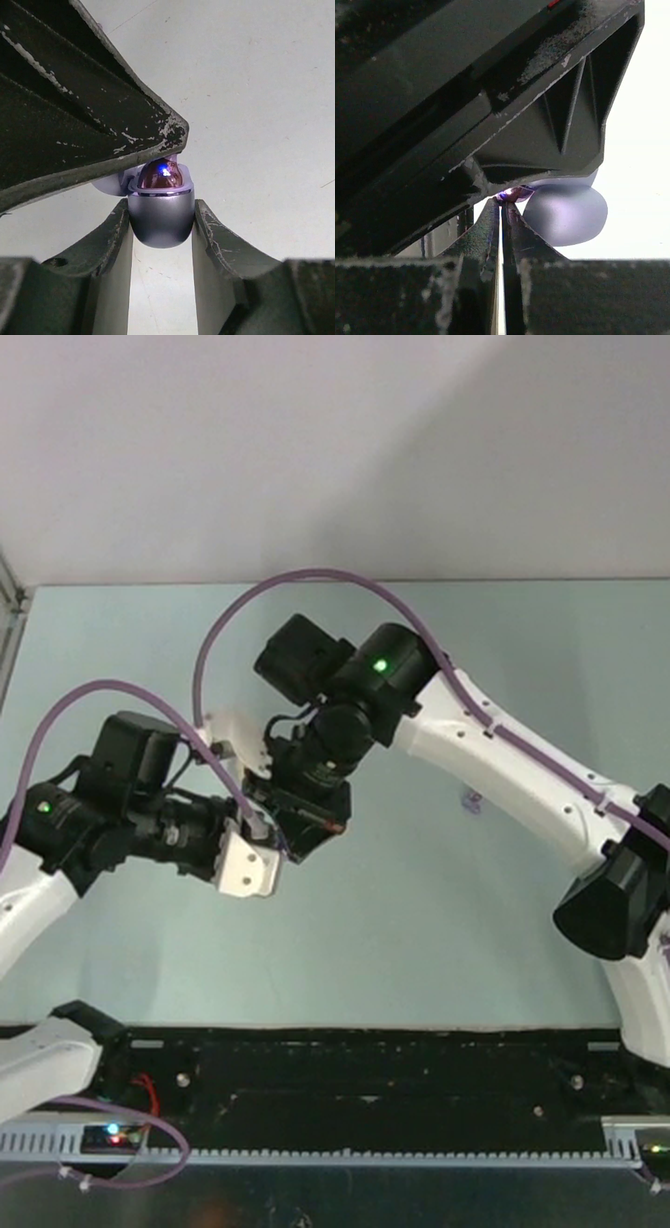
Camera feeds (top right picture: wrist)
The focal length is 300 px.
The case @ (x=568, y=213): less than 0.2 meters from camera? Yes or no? yes
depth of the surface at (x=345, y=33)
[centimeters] ~4.5 centimeters
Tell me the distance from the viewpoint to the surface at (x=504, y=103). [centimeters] ~6.1 centimeters
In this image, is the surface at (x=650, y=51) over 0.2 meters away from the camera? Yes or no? yes
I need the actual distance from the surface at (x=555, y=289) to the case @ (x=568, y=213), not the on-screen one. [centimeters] ~9.7 centimeters
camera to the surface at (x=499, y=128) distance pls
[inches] ~2.4 inches
